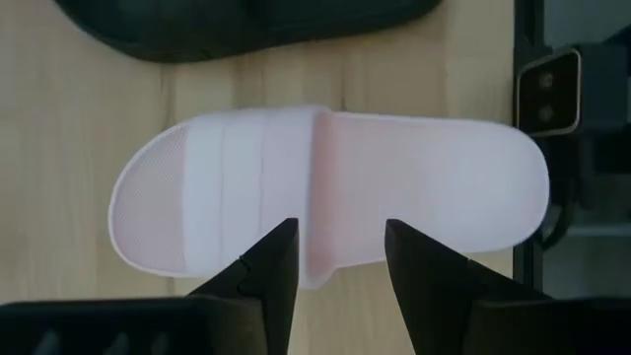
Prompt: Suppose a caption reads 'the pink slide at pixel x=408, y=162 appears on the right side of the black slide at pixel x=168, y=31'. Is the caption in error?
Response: No

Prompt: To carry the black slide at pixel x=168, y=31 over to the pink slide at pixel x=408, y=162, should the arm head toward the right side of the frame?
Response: Yes

